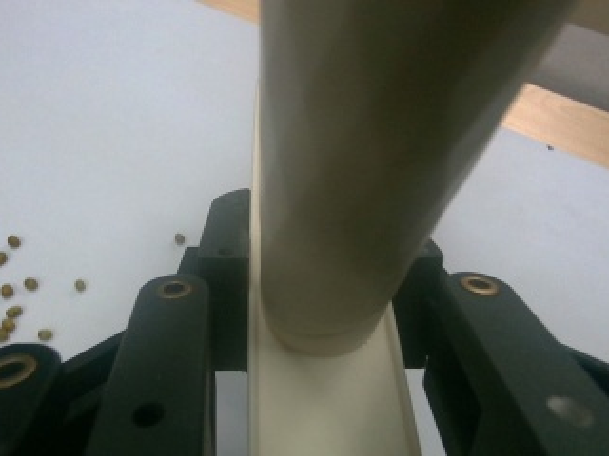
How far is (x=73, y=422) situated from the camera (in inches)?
2.27

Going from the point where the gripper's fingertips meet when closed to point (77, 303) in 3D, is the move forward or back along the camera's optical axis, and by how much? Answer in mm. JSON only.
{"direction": "forward", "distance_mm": 47}

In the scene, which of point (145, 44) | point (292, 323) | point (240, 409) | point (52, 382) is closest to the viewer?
point (52, 382)

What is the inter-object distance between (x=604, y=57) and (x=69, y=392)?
2.195m

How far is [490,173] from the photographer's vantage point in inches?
9.50

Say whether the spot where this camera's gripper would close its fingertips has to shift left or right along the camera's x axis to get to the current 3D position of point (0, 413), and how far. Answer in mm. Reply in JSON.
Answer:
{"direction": "left", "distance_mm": 36}

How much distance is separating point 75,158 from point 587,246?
0.868ft

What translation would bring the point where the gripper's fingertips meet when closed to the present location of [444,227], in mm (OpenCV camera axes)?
(70, -7, 100)

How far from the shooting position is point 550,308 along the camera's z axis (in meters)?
0.192

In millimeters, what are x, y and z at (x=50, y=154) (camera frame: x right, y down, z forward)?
(-133, -38, 205)

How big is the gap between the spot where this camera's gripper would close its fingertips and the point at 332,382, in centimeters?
4.4

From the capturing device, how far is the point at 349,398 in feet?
0.239

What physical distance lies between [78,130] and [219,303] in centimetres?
18.8

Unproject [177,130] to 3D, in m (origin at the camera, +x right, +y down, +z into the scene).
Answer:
(-0.072, -0.056, 0.229)

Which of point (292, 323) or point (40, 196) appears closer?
point (292, 323)

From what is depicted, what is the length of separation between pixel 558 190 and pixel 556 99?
0.435 feet

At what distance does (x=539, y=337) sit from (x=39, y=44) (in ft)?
1.055

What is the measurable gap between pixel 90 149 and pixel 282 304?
18.6 cm

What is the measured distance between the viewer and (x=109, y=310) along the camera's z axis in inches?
6.31

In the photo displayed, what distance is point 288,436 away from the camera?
0.223ft

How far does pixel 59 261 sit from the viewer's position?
17.0 centimetres

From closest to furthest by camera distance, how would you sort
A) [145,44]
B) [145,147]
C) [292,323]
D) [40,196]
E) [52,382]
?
1. [52,382]
2. [292,323]
3. [40,196]
4. [145,147]
5. [145,44]

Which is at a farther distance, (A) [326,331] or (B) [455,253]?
(B) [455,253]

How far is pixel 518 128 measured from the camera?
12.02 inches

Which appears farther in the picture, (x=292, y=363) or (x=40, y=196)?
(x=40, y=196)

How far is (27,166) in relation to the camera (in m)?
0.199

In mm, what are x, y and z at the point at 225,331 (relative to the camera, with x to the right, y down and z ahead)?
(-16, 21, 82)
